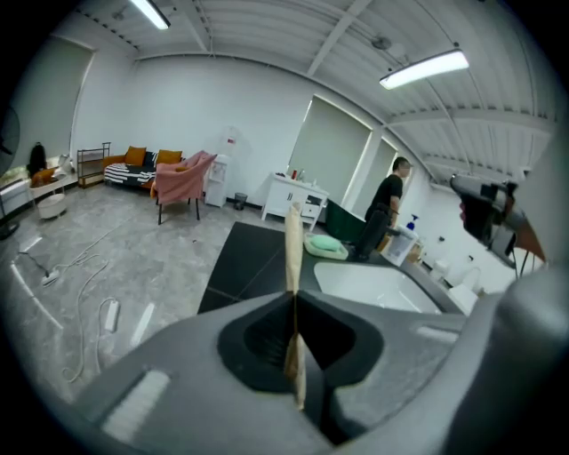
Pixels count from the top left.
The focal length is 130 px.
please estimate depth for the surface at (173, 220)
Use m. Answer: 1.3 meters
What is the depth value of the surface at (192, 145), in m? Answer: 1.9 meters
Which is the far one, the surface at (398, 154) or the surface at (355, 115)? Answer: the surface at (398, 154)
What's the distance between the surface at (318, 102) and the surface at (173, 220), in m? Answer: 3.1 meters
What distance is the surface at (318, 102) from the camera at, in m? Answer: 2.0 meters
